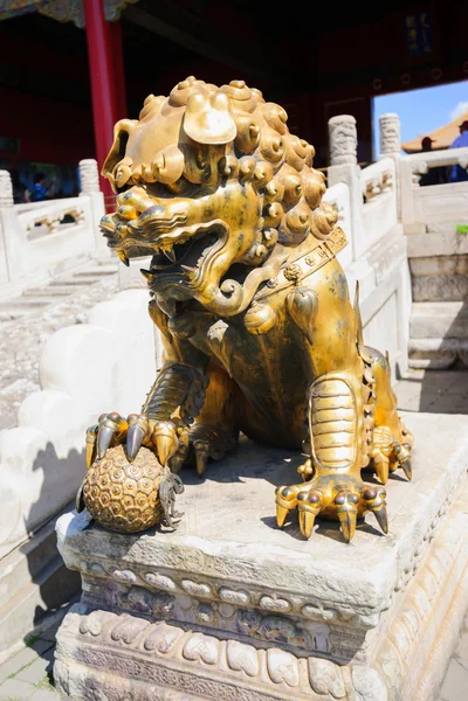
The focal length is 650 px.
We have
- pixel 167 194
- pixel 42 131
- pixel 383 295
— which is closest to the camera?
pixel 167 194

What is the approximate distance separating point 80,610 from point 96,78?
8.39 m

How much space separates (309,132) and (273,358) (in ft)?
43.6

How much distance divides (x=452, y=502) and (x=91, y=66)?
850 cm

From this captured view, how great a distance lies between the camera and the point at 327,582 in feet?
5.08

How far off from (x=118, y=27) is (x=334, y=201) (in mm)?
6043

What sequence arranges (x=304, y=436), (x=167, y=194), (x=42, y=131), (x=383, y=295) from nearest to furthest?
(x=167, y=194) < (x=304, y=436) < (x=383, y=295) < (x=42, y=131)

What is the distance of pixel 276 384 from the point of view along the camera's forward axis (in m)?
1.96

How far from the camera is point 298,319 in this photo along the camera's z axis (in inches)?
68.9

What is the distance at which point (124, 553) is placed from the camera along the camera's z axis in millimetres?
1833

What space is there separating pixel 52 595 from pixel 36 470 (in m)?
0.48

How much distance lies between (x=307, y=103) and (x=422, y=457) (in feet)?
42.5

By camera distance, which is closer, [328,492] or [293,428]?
[328,492]

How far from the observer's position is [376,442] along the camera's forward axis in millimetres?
2059

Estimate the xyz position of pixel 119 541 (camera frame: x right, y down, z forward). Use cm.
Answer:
(-32, 54, 183)

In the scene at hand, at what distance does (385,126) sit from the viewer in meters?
6.89

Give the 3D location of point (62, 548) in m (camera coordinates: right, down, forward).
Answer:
(-0.52, 0.60, 1.95)

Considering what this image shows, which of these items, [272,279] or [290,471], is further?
[290,471]

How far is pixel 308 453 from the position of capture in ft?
6.16

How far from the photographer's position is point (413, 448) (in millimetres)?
2381

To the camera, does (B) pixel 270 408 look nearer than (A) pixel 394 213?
Yes

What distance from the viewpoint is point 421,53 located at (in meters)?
12.2

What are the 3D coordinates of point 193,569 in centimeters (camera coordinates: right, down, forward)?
(-11, 59, 173)
